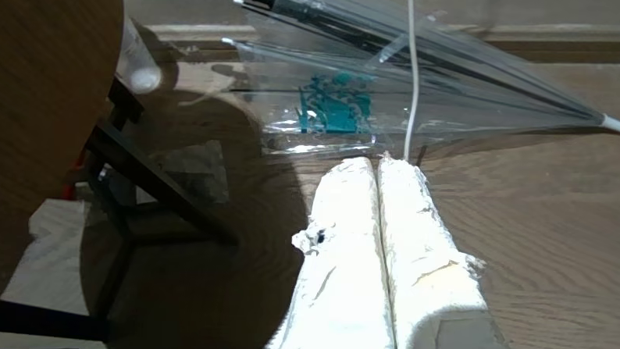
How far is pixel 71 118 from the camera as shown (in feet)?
1.040

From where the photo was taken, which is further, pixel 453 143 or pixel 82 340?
pixel 453 143

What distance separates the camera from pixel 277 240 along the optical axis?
2.502 feet

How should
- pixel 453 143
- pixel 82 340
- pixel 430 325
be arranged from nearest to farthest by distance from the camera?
pixel 430 325
pixel 82 340
pixel 453 143

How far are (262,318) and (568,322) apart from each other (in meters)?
0.441

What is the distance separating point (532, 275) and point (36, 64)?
2.222 feet

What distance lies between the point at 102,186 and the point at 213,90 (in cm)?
23.9

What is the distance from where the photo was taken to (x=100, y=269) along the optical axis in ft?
2.569

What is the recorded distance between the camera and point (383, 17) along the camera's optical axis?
65.3 centimetres

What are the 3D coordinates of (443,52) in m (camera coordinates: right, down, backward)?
(0.177, -0.161, -0.668)

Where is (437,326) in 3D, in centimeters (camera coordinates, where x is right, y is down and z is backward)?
(1.9, 2.3, -7.2)

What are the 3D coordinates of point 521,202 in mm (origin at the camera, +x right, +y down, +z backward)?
(321, 43, -749)

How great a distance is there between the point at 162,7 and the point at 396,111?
387 millimetres

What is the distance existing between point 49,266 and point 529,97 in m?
0.776

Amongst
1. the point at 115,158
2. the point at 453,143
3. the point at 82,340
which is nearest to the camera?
the point at 115,158

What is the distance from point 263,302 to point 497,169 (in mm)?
410

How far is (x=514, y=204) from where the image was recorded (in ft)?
2.457

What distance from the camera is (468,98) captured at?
2.332ft

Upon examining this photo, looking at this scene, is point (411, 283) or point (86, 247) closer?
point (411, 283)

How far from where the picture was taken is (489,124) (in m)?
0.740

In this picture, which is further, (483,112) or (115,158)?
(483,112)

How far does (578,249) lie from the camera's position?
0.721 m

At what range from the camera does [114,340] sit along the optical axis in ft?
2.435
